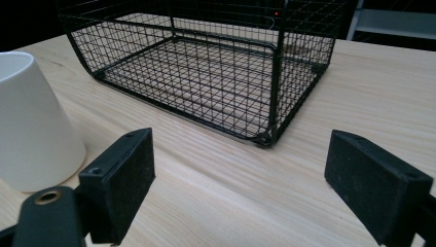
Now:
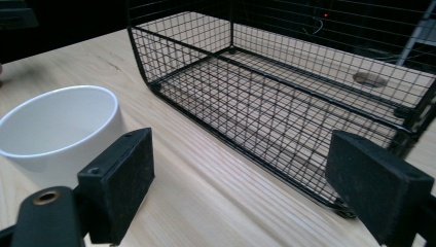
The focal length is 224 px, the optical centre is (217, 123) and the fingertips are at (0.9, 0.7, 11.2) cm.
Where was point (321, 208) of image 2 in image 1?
[243, 144]
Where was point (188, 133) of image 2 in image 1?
[129, 107]
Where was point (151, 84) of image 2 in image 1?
[95, 73]
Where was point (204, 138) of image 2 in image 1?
[143, 109]
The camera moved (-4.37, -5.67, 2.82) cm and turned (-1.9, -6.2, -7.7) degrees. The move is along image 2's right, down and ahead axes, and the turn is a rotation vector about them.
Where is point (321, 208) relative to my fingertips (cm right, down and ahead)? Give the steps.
Match in image 1: (243, 144)
Lens distortion: small
Corrected for the turn = (243, 144) rotated by (1.9, 6.2, 7.7) degrees = (265, 142)
Disparity in y = 142 - 208 = -66 px
Pixels from centre = 142 - 123 = 19 px
Depth = (focal length * move down - pixels from centre * move ahead) / disparity = (224 * (-5.67) - 19 * 2.82) / (-66) = (-1270.08 - 53.58) / (-66) = -1323.66 / (-66) = 20.1 cm
Right of the camera = (x - centre x) * depth / focal length = (321 - 217) * 20.1 / 224 = 9.3 cm
Down from the camera = (y - centre y) * depth / focal length = (208 - 123) * 20.1 / 224 = 7.6 cm
Offset = (right, down, depth) - fingertips = (9.3, 7.6, 20.1) - (0.9, 0.7, 11.2) = (8.4, 6.9, 8.9) cm
Between the fingers? no
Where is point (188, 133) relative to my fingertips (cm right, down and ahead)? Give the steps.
Match in image 1: (129, 107)
Lens distortion: small
Corrected for the turn = (129, 107) rotated by (1.9, 6.2, 7.7) degrees = (159, 91)
Disparity in y = 91 - 133 = -42 px
Pixels from centre = 91 - 123 = -32 px
Depth = (focal length * move down - pixels from centre * move ahead) / disparity = (224 * (-5.67) - (-32) * 2.82) / (-42) = (-1270.08 - (-90.24)) / (-42) = -1179.84 / (-42) = 28.1 cm
Right of the camera = (x - centre x) * depth / focal length = (188 - 217) * 28.1 / 224 = -3.6 cm
Down from the camera = (y - centre y) * depth / focal length = (133 - 123) * 28.1 / 224 = 1.3 cm
Offset = (right, down, depth) - fingertips = (-3.6, 1.3, 28.1) - (0.9, 0.7, 11.2) = (-4.5, 0.6, 16.9) cm
Between the fingers? no
